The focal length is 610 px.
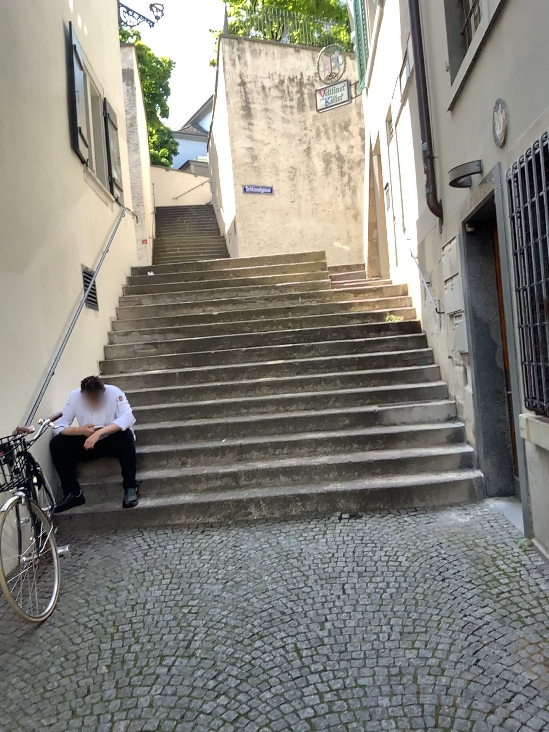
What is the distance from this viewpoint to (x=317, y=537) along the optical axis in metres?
4.20

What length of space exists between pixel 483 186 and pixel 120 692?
3473 millimetres

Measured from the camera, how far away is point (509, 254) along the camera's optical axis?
3.28 m

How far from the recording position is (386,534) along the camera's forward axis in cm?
411

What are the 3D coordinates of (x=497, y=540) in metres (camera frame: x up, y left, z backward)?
(-1.10, -1.39, -3.81)

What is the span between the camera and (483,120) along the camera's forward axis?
3.80 meters

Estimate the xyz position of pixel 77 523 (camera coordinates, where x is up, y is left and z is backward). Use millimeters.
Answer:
(-1234, 1536, -4723)

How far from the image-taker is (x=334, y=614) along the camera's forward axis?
3.12 metres

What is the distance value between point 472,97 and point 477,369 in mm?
1994

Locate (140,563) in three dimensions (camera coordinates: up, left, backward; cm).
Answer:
(-130, 88, -397)

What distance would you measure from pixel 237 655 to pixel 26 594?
4.75 feet

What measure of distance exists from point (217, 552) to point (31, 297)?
8.05 feet

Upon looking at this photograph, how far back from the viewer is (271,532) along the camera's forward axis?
14.4 feet

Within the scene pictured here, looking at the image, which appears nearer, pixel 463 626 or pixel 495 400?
pixel 463 626

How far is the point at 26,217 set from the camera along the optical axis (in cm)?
477

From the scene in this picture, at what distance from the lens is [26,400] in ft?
15.3

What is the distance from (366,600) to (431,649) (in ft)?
1.82

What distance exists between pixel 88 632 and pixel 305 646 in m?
1.14

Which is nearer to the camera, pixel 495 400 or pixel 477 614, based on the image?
pixel 477 614

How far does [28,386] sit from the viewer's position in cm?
472
